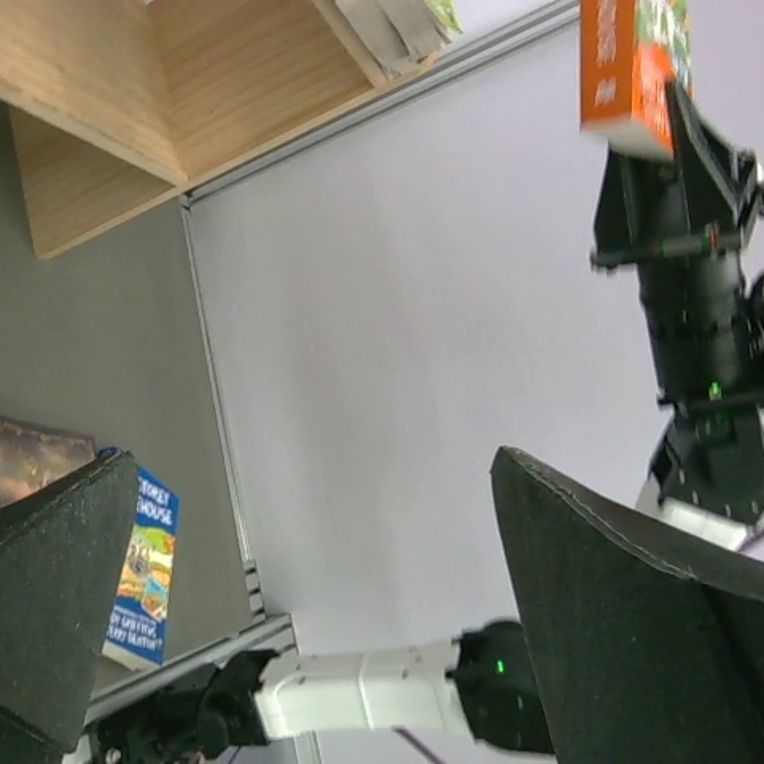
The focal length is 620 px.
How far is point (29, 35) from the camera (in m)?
0.452
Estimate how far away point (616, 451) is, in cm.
78.5
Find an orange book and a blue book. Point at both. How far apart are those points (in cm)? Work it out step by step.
Orange book: pixel (635, 40), depth ≈ 26.9 cm
Blue book: pixel (136, 632), depth ≈ 61.4 cm
Gap in the image plane ≈ 50.7 cm
Depth gap = 61.4 − 26.9 = 34.5 cm
Straight-line distance = √(gap in the image plane² + depth gap²) = √(50.7² + 34.5²) = 61.3 cm
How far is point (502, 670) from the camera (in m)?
0.511
